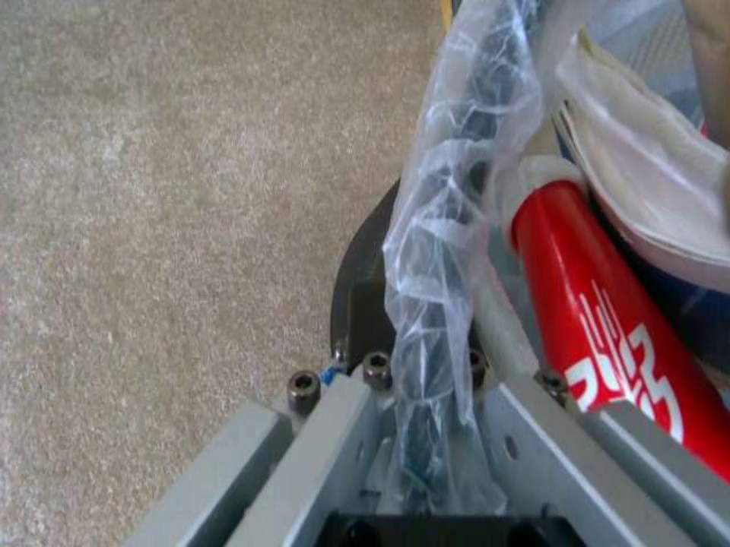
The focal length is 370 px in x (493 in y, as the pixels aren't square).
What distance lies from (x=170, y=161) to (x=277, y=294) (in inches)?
6.32

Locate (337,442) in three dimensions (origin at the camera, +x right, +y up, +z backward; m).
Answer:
(-0.006, -0.026, -0.078)

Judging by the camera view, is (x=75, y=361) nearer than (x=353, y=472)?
No

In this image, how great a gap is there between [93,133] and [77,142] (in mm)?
17

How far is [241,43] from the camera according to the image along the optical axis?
0.451 meters

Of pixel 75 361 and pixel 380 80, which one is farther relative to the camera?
pixel 380 80

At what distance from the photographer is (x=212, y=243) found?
398 mm

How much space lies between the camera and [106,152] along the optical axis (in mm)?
392

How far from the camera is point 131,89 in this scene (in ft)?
1.347

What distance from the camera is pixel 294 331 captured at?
0.399 m

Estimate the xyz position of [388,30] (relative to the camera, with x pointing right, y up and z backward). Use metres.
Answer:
(0.035, 0.250, -0.505)

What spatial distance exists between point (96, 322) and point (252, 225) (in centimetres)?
16.5

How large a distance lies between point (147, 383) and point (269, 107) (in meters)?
0.263

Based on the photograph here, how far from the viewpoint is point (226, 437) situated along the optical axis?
7.8cm

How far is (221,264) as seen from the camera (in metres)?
0.396

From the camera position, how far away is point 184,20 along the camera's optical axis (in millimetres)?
440

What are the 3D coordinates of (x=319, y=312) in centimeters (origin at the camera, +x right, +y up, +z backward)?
(-4.8, -3.1, -40.9)

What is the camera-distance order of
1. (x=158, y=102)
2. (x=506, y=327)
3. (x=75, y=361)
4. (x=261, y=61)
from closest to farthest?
(x=506, y=327)
(x=75, y=361)
(x=158, y=102)
(x=261, y=61)

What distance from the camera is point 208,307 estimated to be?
1.263 feet

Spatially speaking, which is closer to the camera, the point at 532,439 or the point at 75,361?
the point at 532,439

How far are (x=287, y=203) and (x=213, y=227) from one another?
8.2 cm

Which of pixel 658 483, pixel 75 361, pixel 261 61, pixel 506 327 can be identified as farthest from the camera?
pixel 261 61

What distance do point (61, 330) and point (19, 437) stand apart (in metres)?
0.075
